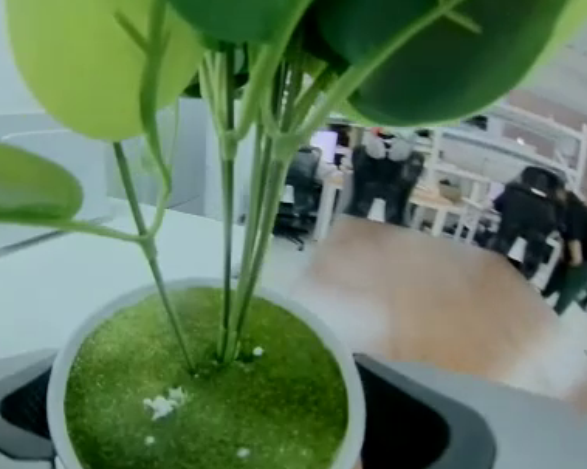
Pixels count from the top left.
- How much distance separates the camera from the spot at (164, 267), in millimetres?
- approximately 311 millimetres
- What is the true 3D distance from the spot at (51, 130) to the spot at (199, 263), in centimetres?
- approximately 38.3 centimetres
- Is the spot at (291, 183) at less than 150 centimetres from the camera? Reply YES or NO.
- NO
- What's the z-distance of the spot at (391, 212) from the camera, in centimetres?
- approximately 180.7 centimetres
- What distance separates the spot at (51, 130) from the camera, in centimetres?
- approximately 25.6 centimetres
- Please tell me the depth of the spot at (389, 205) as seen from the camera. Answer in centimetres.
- approximately 178.0 centimetres
